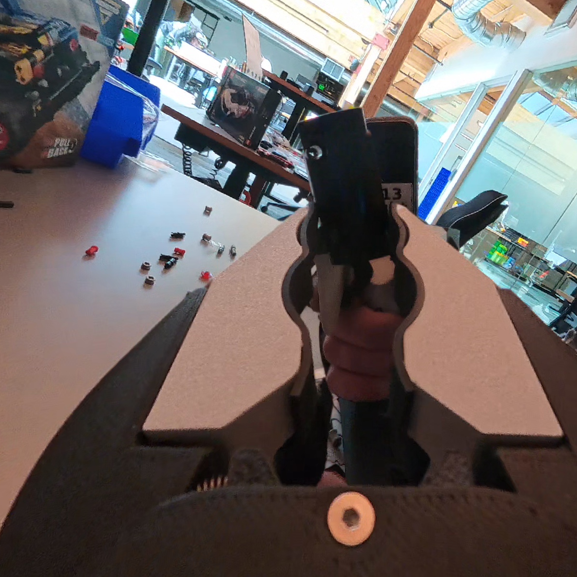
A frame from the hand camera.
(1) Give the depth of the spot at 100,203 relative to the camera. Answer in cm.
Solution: 44 cm
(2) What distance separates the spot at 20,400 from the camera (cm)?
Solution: 22 cm
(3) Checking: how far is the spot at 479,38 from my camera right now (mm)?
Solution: 3855 mm
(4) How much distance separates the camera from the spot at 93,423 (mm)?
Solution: 74 mm
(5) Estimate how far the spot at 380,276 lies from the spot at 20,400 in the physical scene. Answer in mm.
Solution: 188 mm
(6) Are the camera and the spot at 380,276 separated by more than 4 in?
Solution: yes
